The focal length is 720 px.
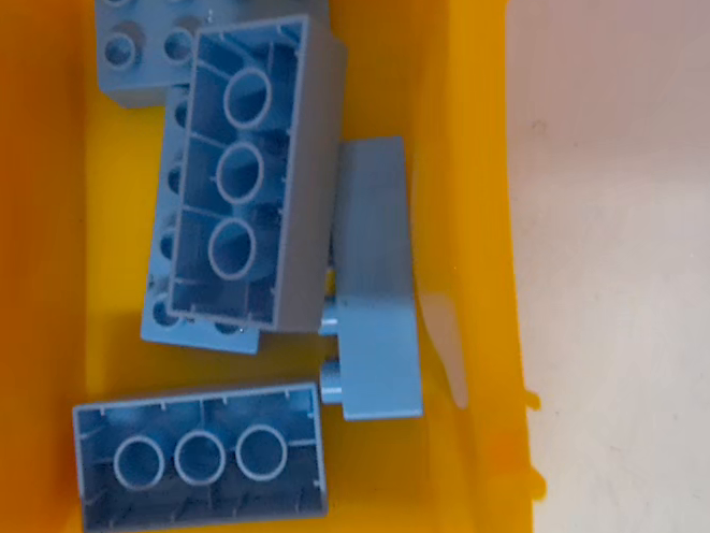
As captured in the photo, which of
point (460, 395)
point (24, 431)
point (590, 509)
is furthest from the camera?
point (590, 509)

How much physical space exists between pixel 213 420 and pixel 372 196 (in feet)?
0.226

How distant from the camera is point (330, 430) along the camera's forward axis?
20.7cm

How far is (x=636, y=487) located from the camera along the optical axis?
0.685 feet

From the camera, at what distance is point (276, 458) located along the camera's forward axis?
0.187 metres

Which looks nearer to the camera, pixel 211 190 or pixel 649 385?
pixel 211 190

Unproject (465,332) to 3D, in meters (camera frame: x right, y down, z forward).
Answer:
(0.019, 0.011, 0.134)

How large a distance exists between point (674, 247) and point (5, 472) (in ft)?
0.599

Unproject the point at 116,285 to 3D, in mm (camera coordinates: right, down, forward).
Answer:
(-72, 5, 209)

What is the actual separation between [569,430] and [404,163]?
0.288 ft

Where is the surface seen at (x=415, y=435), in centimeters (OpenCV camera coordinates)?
(1.5, 4.4, 20.5)

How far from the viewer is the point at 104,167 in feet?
0.688

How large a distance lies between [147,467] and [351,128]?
0.104 meters

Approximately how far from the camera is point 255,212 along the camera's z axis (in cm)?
16.4

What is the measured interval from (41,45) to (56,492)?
0.109m

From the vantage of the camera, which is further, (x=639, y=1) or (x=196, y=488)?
(x=639, y=1)

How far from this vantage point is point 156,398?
18.2 centimetres

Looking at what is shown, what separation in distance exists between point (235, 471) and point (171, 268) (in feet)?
0.187

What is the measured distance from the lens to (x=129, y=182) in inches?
8.29

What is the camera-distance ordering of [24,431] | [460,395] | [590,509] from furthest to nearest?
[590,509] > [24,431] > [460,395]

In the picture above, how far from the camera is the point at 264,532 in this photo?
18.5 centimetres

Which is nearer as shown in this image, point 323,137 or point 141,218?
point 323,137

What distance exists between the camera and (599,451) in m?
0.209
